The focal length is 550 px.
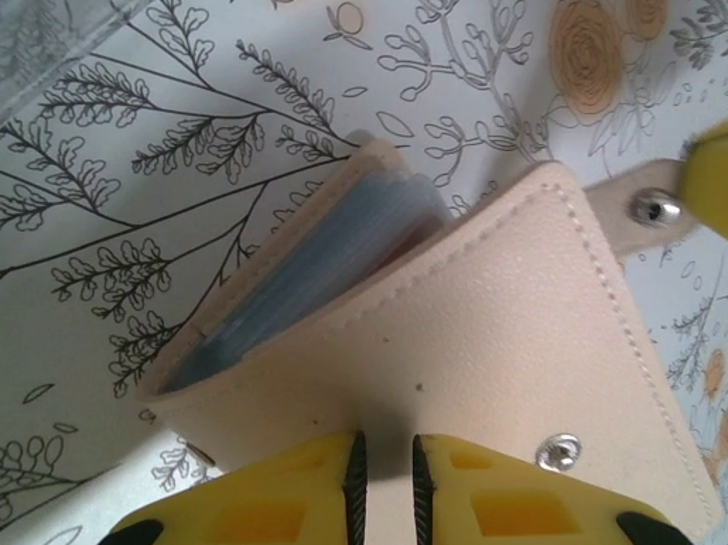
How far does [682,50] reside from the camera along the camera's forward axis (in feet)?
0.663

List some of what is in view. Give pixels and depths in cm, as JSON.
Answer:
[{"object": "table", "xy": [50, 383], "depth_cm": 9.5}, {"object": "card holder", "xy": [488, 326], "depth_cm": 8.7}]

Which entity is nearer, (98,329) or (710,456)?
(98,329)

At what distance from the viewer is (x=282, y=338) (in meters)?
0.083

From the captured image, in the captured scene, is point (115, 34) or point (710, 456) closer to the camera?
point (115, 34)

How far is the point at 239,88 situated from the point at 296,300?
0.044 metres

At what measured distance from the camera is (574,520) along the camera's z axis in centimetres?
6.3

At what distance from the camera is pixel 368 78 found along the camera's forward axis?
0.125m

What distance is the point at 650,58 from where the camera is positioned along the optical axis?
0.191 meters

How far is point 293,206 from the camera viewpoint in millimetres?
118

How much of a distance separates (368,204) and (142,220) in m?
0.043

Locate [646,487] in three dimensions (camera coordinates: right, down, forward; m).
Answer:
(0.058, 0.045, 0.113)

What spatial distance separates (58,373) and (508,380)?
0.077m

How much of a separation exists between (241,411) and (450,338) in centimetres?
3.5

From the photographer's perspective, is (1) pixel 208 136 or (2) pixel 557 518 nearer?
(2) pixel 557 518

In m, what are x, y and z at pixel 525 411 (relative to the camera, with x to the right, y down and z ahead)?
(0.028, 0.024, 0.096)

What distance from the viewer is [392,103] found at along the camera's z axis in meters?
0.129

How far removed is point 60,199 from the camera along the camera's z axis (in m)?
0.093
